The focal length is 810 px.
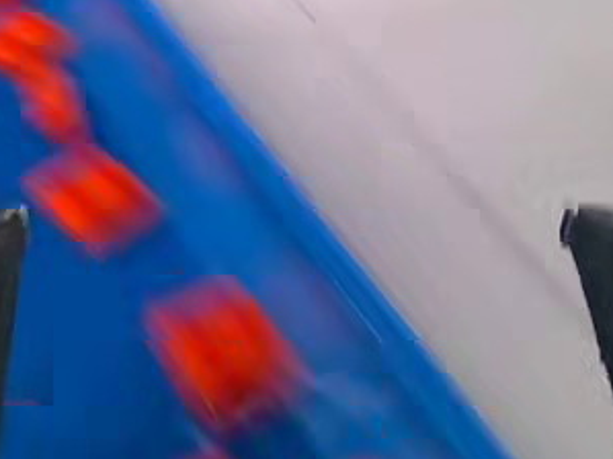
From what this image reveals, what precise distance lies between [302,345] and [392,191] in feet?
0.295

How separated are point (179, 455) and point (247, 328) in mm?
43

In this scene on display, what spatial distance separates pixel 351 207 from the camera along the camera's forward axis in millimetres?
301

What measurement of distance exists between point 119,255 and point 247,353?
0.179ft

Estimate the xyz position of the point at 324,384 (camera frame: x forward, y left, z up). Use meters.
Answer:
(0.240, -0.005, -0.044)

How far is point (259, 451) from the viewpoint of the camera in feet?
0.734

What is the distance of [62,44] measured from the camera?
324mm

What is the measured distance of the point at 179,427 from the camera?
22.6 centimetres

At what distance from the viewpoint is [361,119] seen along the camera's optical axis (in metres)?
0.340

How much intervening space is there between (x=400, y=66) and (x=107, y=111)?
13.7 centimetres

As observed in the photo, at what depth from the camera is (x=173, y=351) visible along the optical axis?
9.36 inches

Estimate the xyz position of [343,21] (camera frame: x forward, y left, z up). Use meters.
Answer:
(0.383, -0.017, 0.098)

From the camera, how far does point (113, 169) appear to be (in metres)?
0.281

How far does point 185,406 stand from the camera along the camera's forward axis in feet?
0.756

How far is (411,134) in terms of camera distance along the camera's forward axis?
0.341 meters

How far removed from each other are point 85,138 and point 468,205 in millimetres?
147

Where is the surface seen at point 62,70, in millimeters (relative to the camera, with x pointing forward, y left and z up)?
(314, 98, 64)
